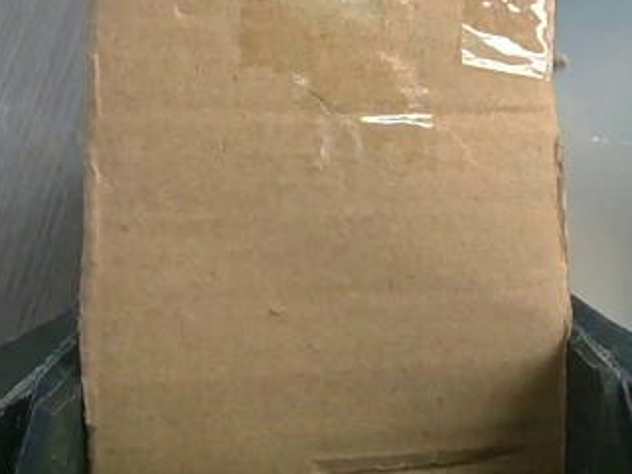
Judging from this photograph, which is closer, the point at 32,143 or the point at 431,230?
the point at 431,230

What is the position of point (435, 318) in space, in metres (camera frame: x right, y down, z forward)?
(0.015, 0.010, 0.096)

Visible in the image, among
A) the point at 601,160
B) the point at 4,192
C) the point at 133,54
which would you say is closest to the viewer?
the point at 133,54

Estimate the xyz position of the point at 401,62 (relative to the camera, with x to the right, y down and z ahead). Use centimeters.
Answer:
(1.1, -2.2, 9.5)

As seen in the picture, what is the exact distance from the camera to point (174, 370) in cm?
9.3

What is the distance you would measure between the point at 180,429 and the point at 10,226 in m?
0.272

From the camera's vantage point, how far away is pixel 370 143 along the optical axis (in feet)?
0.309

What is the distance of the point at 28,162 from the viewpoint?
1.144ft

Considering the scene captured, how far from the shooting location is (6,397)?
3.31 inches

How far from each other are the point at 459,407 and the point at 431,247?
0.020 m

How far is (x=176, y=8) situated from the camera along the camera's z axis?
0.302 ft

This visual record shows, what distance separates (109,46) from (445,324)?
0.053 meters

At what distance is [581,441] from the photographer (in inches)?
3.82

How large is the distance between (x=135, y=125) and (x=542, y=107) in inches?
2.01

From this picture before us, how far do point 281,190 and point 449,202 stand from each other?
0.069ft

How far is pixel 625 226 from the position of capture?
539 millimetres

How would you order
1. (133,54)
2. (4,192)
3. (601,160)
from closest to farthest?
1. (133,54)
2. (4,192)
3. (601,160)

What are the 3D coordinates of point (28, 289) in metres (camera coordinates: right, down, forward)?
(-0.121, 0.022, 0.336)

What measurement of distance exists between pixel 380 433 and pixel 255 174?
35 millimetres

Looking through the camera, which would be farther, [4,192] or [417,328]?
[4,192]

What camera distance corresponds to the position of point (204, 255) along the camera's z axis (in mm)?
92

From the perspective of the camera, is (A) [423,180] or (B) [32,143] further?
(B) [32,143]

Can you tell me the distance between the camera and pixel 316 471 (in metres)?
0.096
